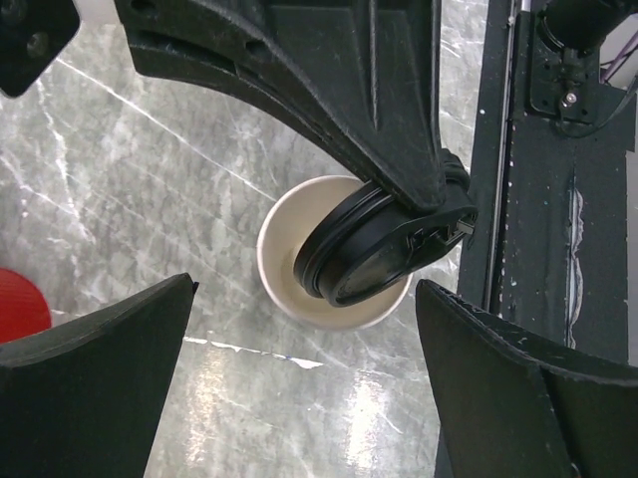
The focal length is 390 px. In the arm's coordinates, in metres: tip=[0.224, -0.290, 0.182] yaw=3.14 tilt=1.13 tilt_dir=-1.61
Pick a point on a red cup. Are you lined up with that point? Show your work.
Red cup: pixel (25, 316)
Going straight down, the gripper lands at: (300, 293)
Gap right in the picture ≈ -0.190 m
Gap up in the picture ≈ -0.006 m
Picture right, in the arm's axes = (cos(yaw), sin(yaw)) = (cos(3.14), sin(3.14)) = (-1.000, 0.002)
Picture up, in the arm's axes = (-sin(yaw), cos(yaw)) = (-0.002, -1.000)
Move = gap right × picture right + gap up × picture up = -0.190 × (-1.000, 0.002) + (-0.006) × (-0.002, -1.000) = (0.190, 0.006) m
New position = tip + move = (0.224, -0.290) + (0.190, 0.006) = (0.414, -0.284) m
Distance to move = √(0.190² + 0.006²) = 0.190 m
Lined up (within 0.02 m)? 0.190 ≥ 0.02, so no
